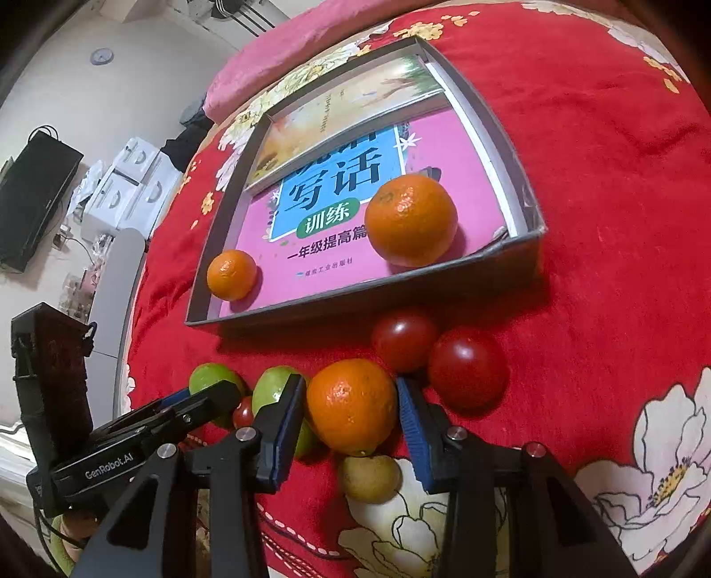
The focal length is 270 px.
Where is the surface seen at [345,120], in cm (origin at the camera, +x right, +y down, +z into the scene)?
(-0.7, -16.6, 19.5)

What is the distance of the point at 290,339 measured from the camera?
6.31 inches

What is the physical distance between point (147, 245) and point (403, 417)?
144.1cm

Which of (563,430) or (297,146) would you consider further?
(297,146)

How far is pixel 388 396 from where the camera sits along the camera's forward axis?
10.5 centimetres

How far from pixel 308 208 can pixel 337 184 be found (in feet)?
0.093

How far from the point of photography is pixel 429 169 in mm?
142

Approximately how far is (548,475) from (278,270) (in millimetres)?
185

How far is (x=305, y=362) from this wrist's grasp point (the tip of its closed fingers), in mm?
36

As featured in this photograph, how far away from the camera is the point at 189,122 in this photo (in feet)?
4.849

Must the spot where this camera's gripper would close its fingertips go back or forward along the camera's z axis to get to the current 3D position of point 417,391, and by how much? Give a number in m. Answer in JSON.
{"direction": "back", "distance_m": 0.028}

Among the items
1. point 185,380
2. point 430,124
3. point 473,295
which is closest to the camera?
point 473,295

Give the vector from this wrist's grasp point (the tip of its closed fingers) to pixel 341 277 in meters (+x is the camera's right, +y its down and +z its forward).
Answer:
(-0.008, -0.055, 0.021)

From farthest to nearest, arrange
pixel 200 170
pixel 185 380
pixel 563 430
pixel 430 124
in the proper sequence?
1. pixel 200 170
2. pixel 185 380
3. pixel 430 124
4. pixel 563 430

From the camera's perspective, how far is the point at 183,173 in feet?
3.976

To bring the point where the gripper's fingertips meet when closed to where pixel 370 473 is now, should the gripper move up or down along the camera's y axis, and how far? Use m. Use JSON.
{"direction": "down", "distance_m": 0.032}

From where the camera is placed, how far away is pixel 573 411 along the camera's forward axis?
0.071 m

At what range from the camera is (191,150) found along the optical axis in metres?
1.196

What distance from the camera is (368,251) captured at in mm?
145

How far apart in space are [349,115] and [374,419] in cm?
23.6

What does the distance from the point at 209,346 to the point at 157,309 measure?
207 millimetres

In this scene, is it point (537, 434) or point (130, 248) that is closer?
point (537, 434)

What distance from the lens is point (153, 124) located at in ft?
4.262

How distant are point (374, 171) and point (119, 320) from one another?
124.8 centimetres

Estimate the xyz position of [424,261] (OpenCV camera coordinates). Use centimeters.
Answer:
(3.0, -2.1, 11.0)

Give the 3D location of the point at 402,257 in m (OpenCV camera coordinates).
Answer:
(0.021, -0.022, 0.111)

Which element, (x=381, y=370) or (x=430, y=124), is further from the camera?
(x=430, y=124)
